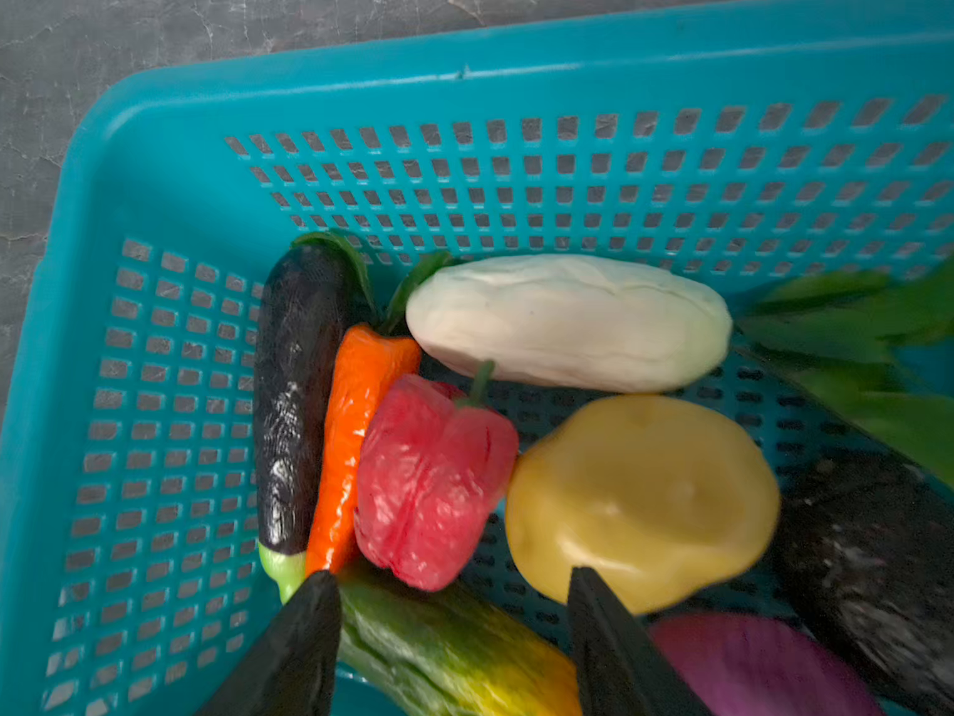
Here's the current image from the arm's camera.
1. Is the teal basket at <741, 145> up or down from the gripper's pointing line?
up
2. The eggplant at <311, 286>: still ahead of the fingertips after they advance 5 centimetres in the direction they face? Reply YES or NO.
YES
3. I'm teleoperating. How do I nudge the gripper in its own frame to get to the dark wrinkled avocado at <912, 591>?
13.0 centimetres right; 2.0 centimetres down; 1.5 centimetres forward
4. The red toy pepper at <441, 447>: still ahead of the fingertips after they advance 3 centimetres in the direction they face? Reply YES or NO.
YES
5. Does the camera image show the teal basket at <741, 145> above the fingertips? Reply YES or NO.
YES
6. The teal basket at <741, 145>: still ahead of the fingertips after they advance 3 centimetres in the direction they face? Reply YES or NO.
YES
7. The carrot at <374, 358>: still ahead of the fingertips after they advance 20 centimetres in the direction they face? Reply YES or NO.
NO
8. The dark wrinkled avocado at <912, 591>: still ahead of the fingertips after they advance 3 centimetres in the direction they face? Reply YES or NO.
NO
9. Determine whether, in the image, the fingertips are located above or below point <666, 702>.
above
